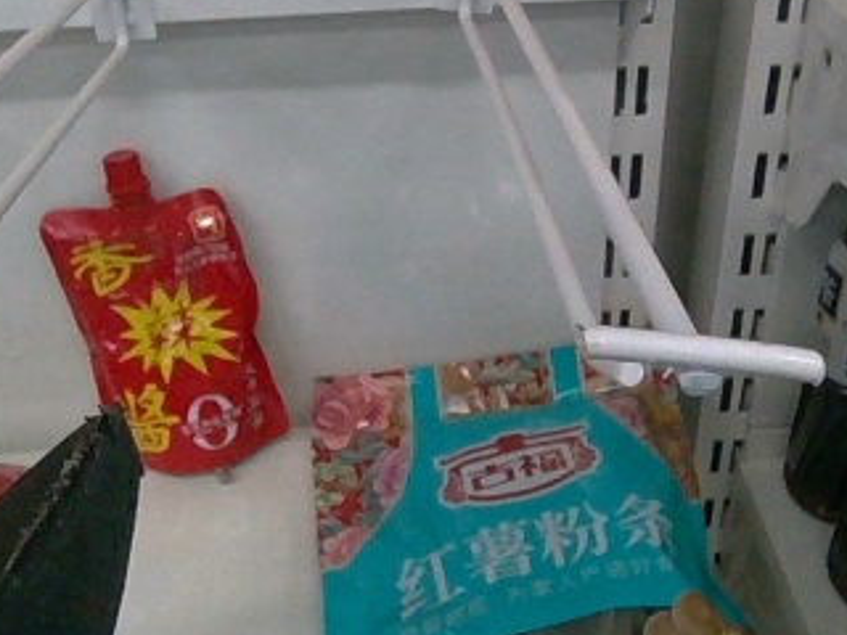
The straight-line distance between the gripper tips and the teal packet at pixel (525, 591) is 14.3 inches.
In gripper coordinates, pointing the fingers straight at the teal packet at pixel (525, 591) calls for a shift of 0.6 inches to the right and 11.3 inches down.
